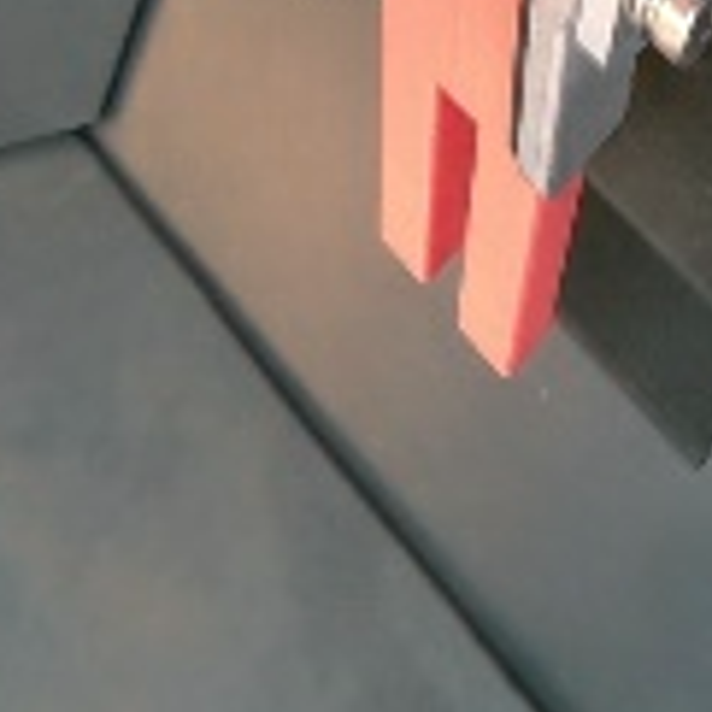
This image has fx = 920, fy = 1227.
Operator: the spot at pixel x=632, y=379 vs the spot at pixel x=91, y=373, which is further away
Return JSON.
Robot: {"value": "spot at pixel x=91, y=373"}
Operator: Give the depth of the spot at pixel x=538, y=361 relative to the camera. Answer in inches. Return JSON.
Robot: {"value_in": 14.5}
Operator: Depth of the spot at pixel x=138, y=161 minus depth of the spot at pixel x=426, y=97 in inches? Return JSON.
Robot: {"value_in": 11.6}
